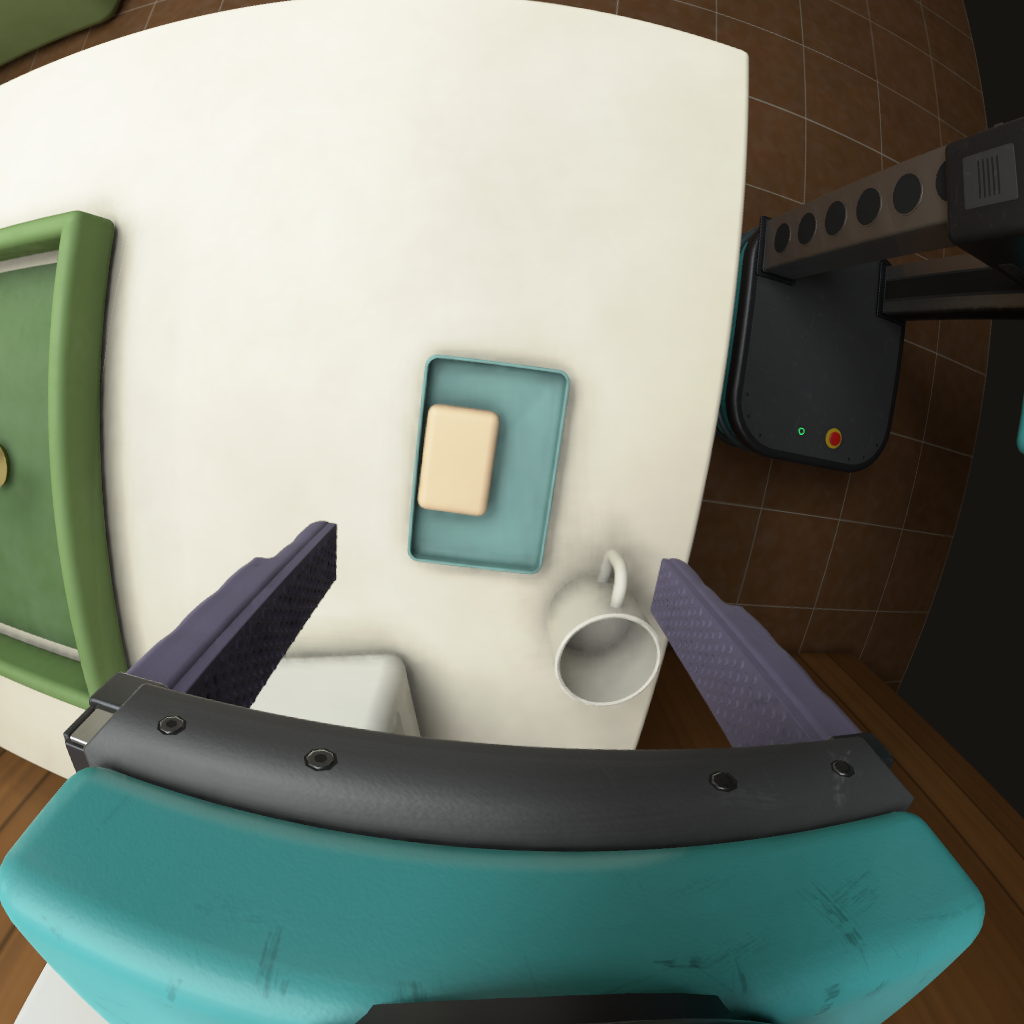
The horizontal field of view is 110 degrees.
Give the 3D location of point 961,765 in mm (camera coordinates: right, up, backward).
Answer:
(1176, -663, -925)

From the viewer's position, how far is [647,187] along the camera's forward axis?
15.70 inches

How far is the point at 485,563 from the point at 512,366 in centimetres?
17.5

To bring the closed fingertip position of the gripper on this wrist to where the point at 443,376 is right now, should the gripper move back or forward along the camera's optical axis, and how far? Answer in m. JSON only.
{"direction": "forward", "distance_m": 0.230}

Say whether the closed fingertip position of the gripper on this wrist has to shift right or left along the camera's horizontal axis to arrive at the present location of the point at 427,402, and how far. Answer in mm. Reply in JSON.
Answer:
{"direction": "left", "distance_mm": 66}

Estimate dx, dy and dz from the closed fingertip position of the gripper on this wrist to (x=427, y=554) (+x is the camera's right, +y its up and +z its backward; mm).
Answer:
(-71, -16, -268)

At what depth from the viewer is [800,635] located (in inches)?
60.18

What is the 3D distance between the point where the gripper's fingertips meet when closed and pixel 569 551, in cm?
28.5

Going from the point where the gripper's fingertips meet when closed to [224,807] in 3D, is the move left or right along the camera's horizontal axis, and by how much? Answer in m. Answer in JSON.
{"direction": "left", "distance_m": 0.031}

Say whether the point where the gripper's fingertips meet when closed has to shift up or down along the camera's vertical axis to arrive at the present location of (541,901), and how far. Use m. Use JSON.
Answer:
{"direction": "down", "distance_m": 0.019}

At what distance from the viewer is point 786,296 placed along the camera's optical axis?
0.993 meters

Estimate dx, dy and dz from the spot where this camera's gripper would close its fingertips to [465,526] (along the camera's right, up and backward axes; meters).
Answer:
(-0.036, 0.010, -0.266)

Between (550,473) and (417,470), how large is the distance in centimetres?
11.4

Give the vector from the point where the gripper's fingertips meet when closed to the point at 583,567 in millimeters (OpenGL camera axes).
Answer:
(72, -29, -284)

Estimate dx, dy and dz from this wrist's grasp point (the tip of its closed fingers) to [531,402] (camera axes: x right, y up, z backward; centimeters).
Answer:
(2.2, 11.6, -23.8)

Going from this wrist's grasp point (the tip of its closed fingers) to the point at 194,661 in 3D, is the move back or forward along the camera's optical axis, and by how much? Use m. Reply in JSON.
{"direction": "back", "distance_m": 0.111}

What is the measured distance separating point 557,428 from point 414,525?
0.497 ft

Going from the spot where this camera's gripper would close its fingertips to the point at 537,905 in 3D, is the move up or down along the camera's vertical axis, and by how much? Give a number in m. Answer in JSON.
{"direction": "down", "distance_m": 0.019}

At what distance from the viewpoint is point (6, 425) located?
423 mm

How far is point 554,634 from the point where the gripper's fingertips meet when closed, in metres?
0.249
